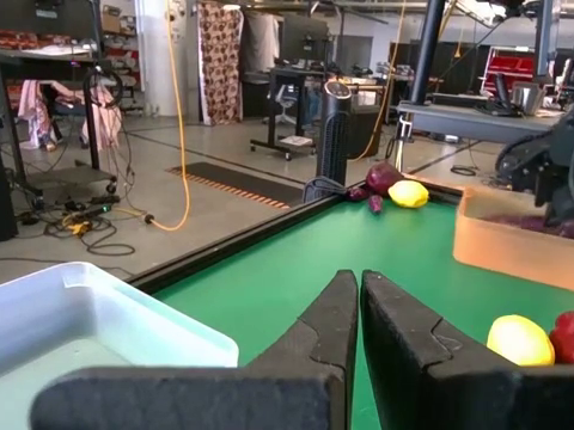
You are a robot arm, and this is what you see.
- What's the planar correction from the current tool axis to the lemon at (518, 339)? [meters] Roughly is fine.
- Right: 0.15 metres, then down: 0.14 metres
- With 0.28 metres more along my pointing direction, would I still be short of the lemon at (518, 339)?
- No
